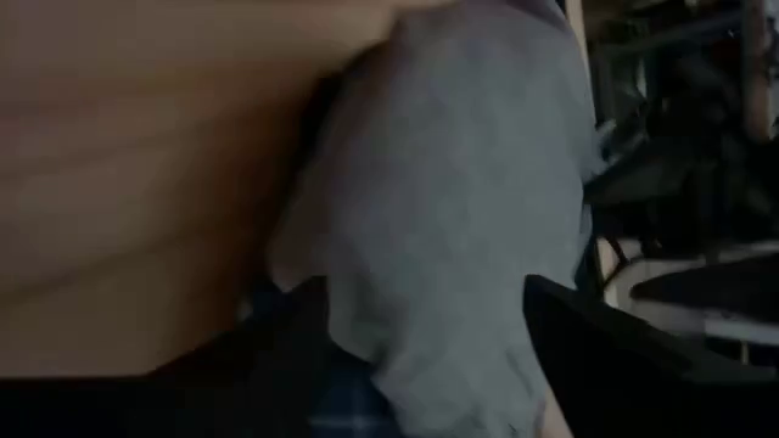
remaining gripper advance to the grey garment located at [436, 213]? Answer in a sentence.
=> Along the gripper's pointing direction, the grey garment located at [436, 213] lies ahead of the fingertips by 29 millimetres.
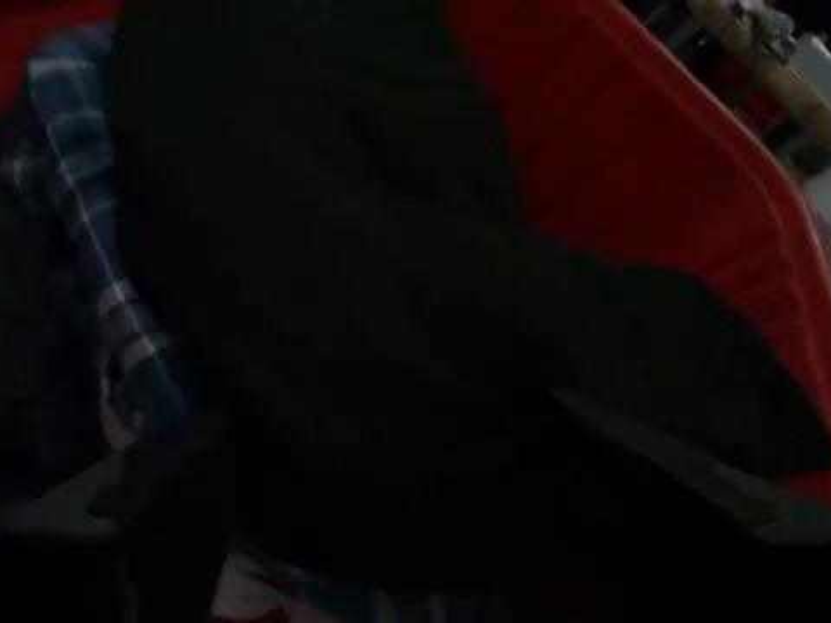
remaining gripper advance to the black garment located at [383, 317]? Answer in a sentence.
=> Along the gripper's pointing direction, the black garment located at [383, 317] lies ahead of the fingertips by 19 millimetres.
